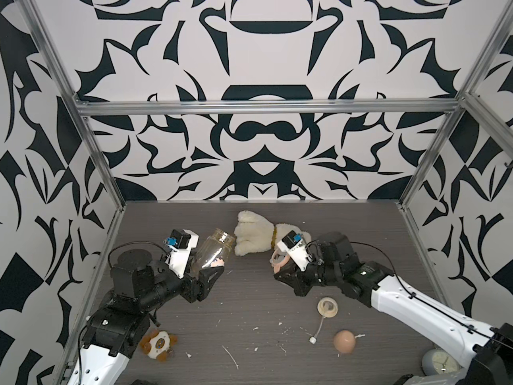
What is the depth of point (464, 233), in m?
0.944
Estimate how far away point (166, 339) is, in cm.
85.1
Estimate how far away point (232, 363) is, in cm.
83.9
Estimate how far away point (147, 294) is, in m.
0.555
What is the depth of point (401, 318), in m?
0.539
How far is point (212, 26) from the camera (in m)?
0.786
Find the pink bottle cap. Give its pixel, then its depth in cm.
(344, 341), 84.1 cm
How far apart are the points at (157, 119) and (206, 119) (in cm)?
16.2
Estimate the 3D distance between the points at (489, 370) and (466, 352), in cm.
3.7
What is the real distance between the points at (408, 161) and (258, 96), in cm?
62.7
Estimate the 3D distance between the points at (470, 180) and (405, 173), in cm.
26.7
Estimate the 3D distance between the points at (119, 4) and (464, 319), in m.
1.008
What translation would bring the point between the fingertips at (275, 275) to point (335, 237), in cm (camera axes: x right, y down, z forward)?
11.2, -10.4, -16.5
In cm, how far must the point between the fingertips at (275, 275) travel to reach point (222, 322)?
25.0
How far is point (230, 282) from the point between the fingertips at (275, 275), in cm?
25.9
